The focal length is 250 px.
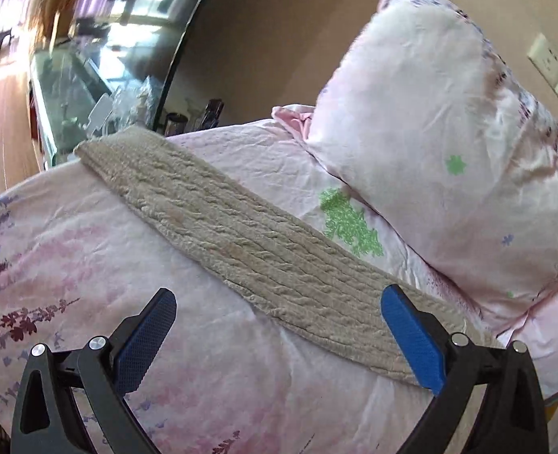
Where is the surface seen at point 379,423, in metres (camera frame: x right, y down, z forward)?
(0.076, 0.151, 0.134)

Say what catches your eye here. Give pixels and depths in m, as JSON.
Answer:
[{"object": "beige knitted garment", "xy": [239, 237], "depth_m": 0.181}, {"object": "plump pillow", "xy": [442, 137], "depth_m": 0.222}, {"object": "tan wall", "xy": [280, 36], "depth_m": 0.433}]

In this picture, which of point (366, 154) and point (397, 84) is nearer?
point (397, 84)

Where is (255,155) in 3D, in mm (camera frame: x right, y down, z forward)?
(-27, -81, 275)

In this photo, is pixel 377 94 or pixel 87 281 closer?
pixel 87 281

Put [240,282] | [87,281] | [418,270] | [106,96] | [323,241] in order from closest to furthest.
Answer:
[87,281] < [240,282] < [323,241] < [418,270] < [106,96]

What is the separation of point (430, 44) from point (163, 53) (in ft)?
1.811

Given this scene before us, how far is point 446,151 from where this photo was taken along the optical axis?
0.736ft

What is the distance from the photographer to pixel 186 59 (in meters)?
0.507

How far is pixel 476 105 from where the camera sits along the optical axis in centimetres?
19.4

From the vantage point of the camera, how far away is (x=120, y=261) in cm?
13.1

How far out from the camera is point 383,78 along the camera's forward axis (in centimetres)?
23.5

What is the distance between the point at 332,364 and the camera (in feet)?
0.514

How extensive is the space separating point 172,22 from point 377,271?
2.059 ft

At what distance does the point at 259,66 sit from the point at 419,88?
40.2 cm

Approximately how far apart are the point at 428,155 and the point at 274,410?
28.0 centimetres

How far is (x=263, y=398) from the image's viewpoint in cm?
12.2

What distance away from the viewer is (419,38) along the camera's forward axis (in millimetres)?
198
